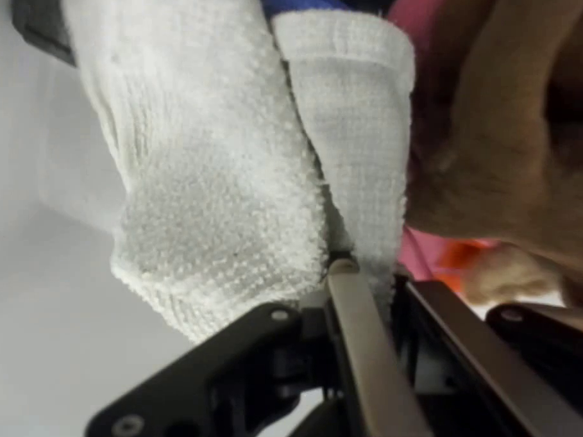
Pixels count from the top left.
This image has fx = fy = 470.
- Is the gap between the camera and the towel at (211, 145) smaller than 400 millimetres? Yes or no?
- yes
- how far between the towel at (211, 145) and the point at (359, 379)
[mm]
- 98 millimetres
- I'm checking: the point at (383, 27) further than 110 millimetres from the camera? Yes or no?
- yes
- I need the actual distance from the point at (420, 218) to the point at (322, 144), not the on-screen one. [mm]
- 65 millimetres
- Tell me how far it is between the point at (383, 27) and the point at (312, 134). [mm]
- 38 millimetres
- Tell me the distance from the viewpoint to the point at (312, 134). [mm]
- 146 millimetres
